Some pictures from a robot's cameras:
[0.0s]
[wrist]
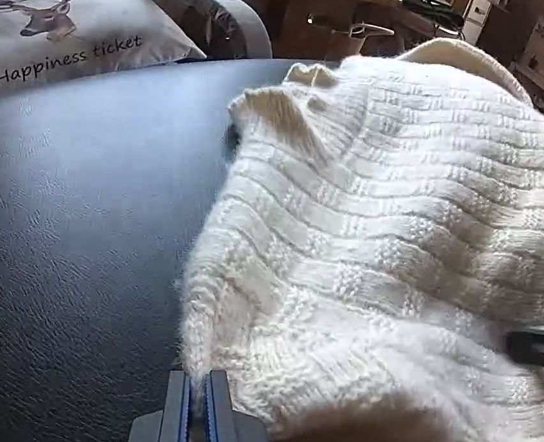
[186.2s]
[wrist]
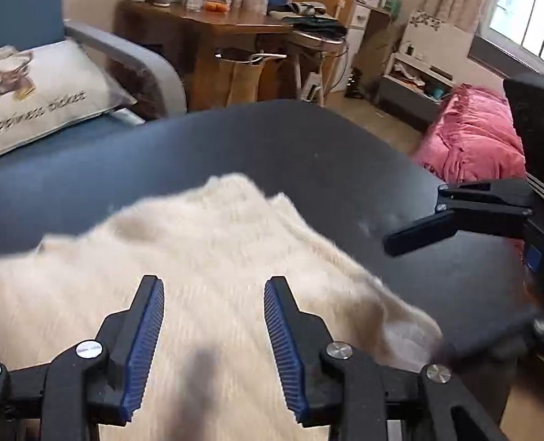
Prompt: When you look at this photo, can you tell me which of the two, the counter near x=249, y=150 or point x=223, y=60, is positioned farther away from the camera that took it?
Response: Point x=223, y=60

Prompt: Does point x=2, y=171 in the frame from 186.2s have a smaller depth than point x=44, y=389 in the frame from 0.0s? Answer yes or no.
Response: No

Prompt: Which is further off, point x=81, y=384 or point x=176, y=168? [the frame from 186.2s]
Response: Point x=176, y=168

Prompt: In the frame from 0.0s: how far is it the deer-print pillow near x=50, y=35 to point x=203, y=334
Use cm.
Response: 69.0 cm

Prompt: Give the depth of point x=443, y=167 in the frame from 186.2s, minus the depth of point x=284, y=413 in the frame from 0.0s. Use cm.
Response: 78.0 cm

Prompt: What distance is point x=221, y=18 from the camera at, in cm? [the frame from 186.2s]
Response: 114.5 cm

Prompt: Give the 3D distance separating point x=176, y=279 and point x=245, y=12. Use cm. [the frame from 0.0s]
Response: 60.3 cm

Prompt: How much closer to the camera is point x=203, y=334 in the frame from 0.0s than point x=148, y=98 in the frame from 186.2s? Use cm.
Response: 54.2 cm

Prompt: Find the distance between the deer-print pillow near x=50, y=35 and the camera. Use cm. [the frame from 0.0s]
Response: 58.1 cm

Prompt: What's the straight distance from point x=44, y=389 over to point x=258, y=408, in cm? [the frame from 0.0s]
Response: 8.3 cm

